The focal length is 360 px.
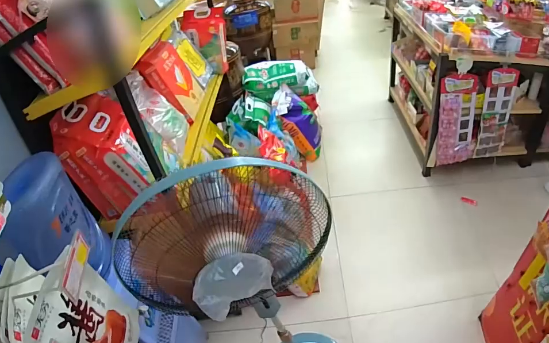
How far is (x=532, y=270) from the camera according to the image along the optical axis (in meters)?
0.922

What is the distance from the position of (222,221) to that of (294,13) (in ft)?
10.055

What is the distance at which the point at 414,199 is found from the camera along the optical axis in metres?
2.075

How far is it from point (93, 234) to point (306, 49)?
3034 millimetres

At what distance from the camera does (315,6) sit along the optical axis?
10.088 feet

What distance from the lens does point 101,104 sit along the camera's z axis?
3.632 feet

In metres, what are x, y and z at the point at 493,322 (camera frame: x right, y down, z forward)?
(0.943, 0.645, 1.224)

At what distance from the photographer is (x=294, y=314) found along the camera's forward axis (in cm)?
157.5

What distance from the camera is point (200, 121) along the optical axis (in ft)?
5.377

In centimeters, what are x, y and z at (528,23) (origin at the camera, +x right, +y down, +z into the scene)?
(143.5, -99.8, 161.6)

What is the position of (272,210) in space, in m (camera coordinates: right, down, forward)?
(-0.010, 0.181, 1.642)

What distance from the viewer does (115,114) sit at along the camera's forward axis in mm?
1103

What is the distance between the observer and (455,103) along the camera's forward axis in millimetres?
1758

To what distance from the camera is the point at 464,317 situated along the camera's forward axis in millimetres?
1405
